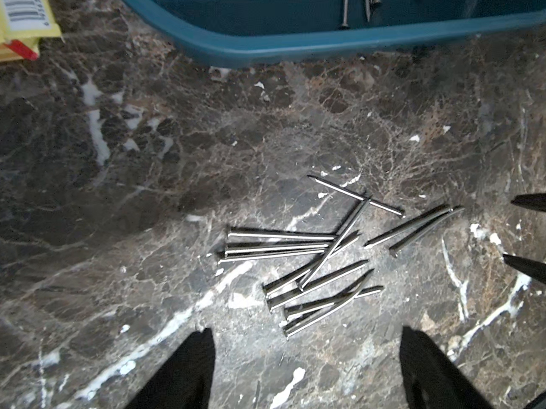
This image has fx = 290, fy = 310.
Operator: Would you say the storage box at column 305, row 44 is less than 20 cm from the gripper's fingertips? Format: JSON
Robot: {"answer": true}
